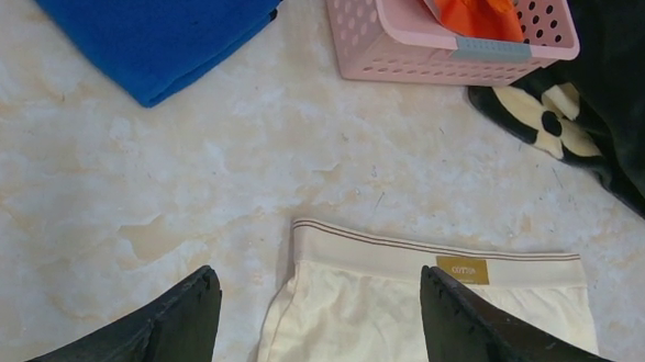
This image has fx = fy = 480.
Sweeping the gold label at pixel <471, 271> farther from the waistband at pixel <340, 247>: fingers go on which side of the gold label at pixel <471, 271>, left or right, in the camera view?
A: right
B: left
B
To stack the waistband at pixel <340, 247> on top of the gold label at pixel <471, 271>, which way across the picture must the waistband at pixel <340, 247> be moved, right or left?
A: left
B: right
B
